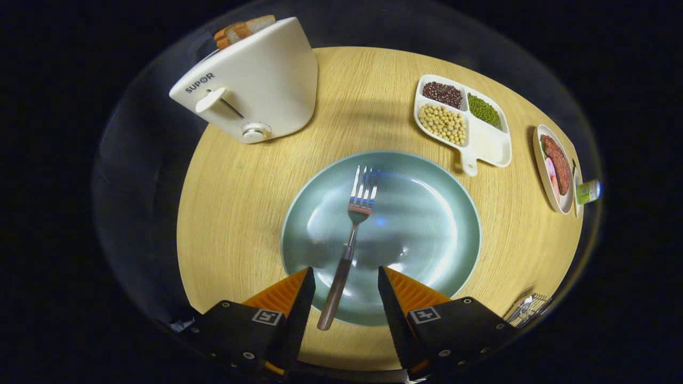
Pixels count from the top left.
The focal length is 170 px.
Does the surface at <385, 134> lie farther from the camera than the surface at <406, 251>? Yes.
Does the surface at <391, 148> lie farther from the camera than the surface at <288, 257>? Yes.
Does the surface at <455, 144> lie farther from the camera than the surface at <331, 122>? No.
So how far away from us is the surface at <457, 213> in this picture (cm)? About 16.2 cm.
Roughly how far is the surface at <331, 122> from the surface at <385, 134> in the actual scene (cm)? About 7.4 cm.
